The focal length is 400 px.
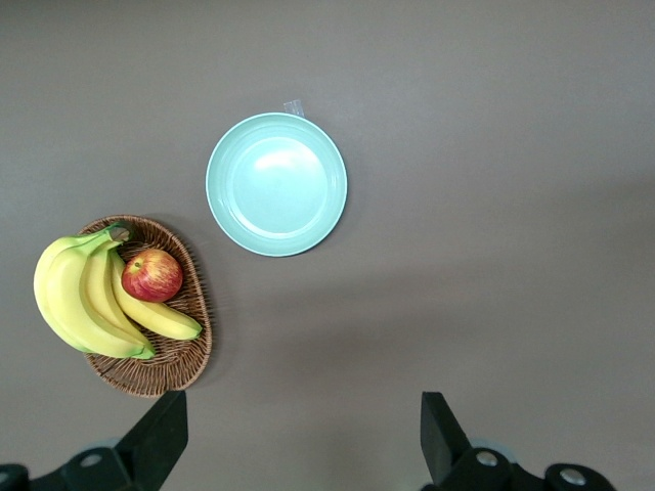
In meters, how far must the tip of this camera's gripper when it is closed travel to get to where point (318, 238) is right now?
0.404

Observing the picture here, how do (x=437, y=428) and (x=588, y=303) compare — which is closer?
(x=437, y=428)

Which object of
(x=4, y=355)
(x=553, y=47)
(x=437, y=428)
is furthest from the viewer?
(x=4, y=355)

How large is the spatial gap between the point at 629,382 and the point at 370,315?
0.404 metres

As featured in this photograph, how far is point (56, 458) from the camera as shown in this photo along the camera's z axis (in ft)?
2.159

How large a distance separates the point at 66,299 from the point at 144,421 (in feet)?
1.501

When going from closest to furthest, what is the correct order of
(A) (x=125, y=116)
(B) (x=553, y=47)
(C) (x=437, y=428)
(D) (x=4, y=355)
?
(C) (x=437, y=428) → (B) (x=553, y=47) → (A) (x=125, y=116) → (D) (x=4, y=355)

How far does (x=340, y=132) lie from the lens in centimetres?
56.0

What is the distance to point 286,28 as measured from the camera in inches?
21.36

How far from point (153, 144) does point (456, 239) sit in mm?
463

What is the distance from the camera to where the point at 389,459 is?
630 millimetres

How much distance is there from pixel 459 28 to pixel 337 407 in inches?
22.78

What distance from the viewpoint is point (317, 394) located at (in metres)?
0.619

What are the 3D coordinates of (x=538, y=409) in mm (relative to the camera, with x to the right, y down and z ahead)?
(321, 246, 606)

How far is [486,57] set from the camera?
21.11 inches

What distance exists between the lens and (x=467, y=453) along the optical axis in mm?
110

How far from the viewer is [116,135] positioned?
57.5 centimetres

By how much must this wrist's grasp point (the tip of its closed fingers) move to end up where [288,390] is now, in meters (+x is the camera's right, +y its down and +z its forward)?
(-0.056, 0.158, 0.456)

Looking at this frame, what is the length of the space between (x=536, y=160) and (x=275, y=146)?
1.205 feet

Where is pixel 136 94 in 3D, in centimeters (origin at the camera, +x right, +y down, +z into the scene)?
(-27.8, -22.3, 56.5)

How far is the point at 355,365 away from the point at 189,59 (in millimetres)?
508

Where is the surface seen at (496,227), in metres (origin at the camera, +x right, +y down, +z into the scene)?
(0.239, -0.032, 0.569)

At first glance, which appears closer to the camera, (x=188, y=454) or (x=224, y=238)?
(x=224, y=238)

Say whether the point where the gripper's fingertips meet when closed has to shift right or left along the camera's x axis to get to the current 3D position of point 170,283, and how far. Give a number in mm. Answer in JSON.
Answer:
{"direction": "left", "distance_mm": 210}

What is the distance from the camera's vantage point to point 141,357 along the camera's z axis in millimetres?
568

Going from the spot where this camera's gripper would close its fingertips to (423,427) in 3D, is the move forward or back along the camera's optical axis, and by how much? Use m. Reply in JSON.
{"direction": "back", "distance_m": 0.019}

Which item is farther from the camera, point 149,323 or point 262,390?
point 262,390
